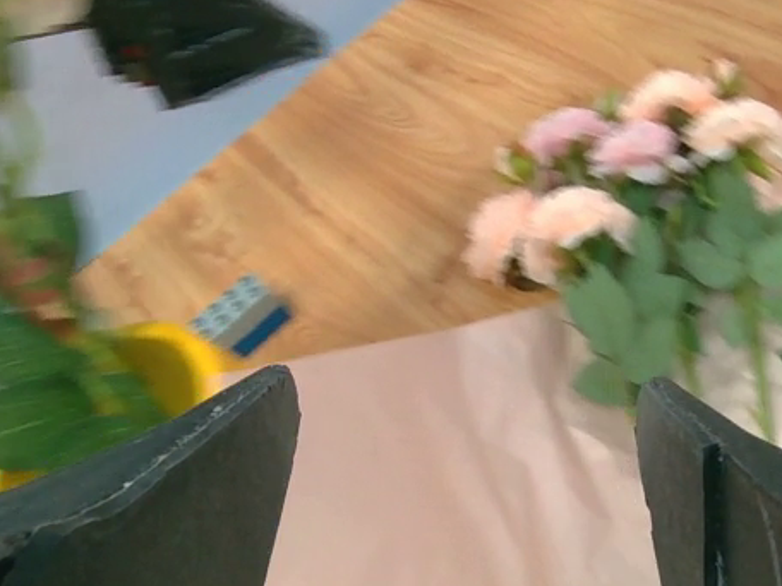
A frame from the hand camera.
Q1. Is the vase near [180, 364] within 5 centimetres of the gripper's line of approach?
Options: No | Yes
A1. No

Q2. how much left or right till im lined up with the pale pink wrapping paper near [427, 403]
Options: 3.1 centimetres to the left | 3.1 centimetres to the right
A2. 3.1 centimetres to the left

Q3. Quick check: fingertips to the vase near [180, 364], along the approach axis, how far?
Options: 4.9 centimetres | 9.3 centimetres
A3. 4.9 centimetres

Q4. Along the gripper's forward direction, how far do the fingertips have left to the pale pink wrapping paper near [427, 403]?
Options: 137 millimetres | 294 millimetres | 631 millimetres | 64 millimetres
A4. 137 millimetres

